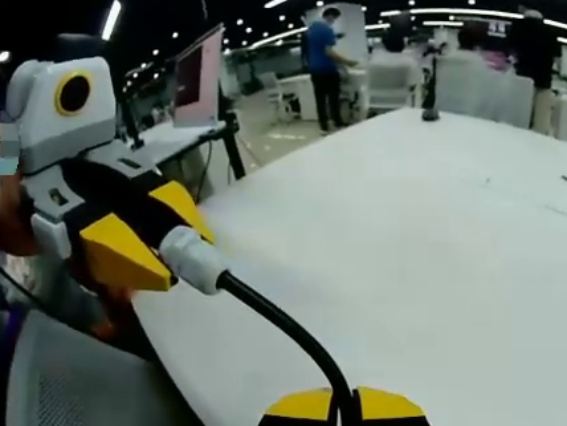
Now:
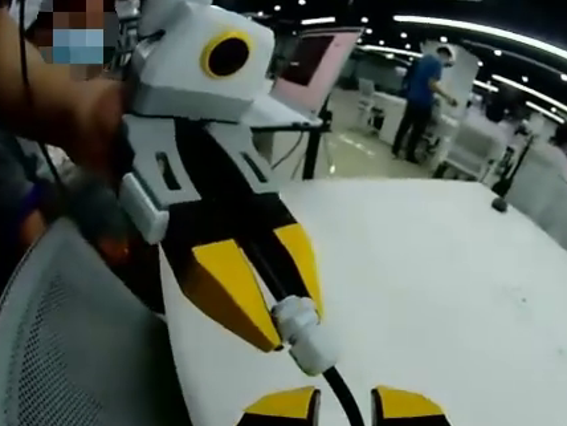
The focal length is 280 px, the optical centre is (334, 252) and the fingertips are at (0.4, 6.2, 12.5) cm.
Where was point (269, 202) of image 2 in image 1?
[144, 179]
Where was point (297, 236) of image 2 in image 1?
[173, 191]
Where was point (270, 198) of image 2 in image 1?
[145, 176]
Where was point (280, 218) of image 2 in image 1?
[154, 184]
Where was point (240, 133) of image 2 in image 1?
[115, 148]
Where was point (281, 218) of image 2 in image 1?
[155, 184]
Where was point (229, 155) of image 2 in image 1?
[107, 165]
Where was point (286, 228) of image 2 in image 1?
[161, 188]
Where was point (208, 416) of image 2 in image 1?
[226, 423]
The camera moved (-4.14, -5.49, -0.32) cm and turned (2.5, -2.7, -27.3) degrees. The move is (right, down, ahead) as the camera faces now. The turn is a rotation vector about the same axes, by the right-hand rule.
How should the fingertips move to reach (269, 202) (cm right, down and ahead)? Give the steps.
In image 1: (144, 179)
Lens distortion: too large to triangulate
Depth by eye ≈ 13.2 cm
Right of the camera = (x - centre x) × depth / focal length = (269 - 334) × 13.2 / 280 = -3.1 cm
Down from the camera = (y - centre y) × depth / focal length = (202 - 252) × 13.2 / 280 = -2.4 cm
From the fingertips = (right, down, depth) - fingertips = (-3.1, -2.4, 13.2) - (0.4, 6.2, 12.5) = (-3.5, -8.6, 0.7) cm
Between the fingers? no
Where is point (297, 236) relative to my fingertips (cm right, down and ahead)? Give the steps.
In image 1: (173, 191)
Lens distortion: too large to triangulate
Depth by eye ≈ 13.2 cm
Right of the camera = (x - centre x) × depth / focal length = (297 - 334) × 13.2 / 280 = -1.7 cm
Down from the camera = (y - centre y) × depth / focal length = (236 - 252) × 13.2 / 280 = -0.8 cm
From the fingertips = (right, down, depth) - fingertips = (-1.7, -0.8, 13.2) - (0.4, 6.2, 12.5) = (-2.1, -7.0, 0.7) cm
Between the fingers? no
